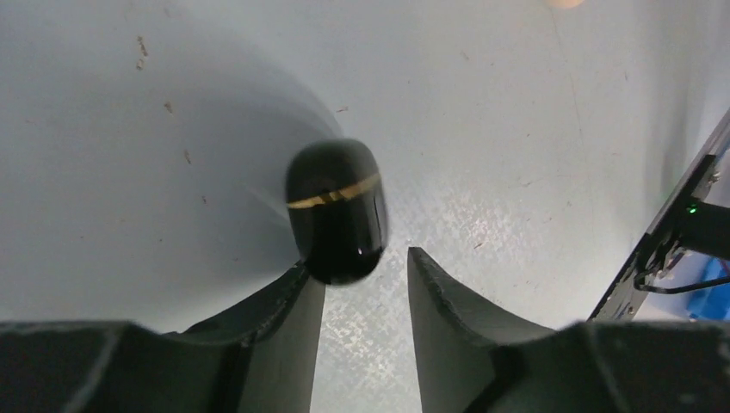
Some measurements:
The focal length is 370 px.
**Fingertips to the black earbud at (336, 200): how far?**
about 5.5 cm

